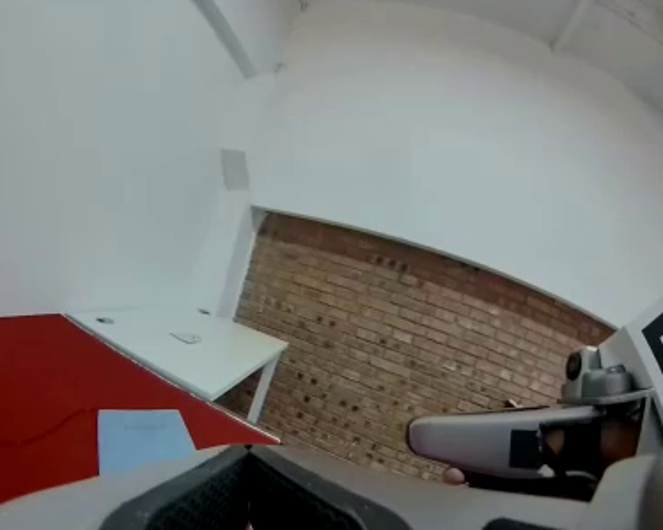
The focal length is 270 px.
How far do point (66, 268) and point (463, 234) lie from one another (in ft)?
5.68

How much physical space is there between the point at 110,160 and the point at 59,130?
21.0cm

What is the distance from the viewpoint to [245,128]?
1356 millimetres

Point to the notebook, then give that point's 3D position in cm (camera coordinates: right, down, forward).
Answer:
(144,436), at (-28.0, 26.9, 29.2)

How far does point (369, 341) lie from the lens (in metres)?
1.52

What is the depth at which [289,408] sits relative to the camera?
1.49 metres

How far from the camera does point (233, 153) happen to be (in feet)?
4.44

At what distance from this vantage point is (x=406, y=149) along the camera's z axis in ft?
5.00

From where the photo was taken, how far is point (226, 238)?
1.43 metres

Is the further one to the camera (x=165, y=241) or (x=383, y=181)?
(x=383, y=181)

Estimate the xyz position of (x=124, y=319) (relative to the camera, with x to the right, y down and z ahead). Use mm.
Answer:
(-726, 178, 750)

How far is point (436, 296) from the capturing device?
1.54 meters

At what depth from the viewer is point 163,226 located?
3.329 ft

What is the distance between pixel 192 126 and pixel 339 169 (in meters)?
0.80

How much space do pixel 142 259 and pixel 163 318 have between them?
0.27 meters

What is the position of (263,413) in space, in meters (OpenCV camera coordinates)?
(-0.394, 0.948, 1.498)

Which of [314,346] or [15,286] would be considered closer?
[15,286]

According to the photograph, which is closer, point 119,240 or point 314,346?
point 119,240
